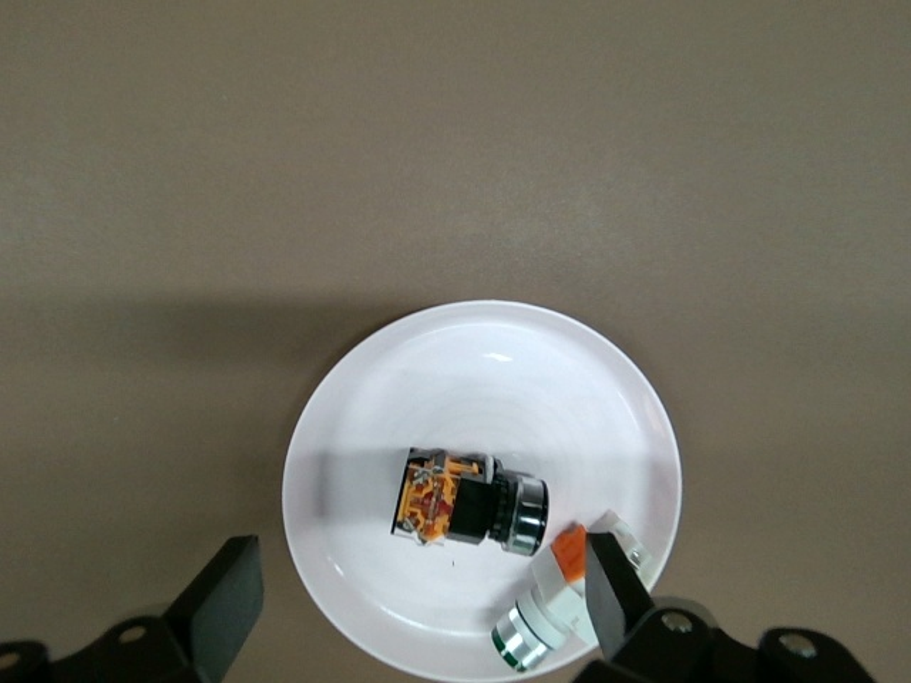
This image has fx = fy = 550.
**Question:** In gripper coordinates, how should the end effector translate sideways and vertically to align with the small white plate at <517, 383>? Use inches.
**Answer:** 1.6 inches right, then 1.1 inches up

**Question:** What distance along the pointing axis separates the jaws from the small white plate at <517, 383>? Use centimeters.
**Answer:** 10.2 centimeters

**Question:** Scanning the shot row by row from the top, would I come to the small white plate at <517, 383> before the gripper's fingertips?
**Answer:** yes

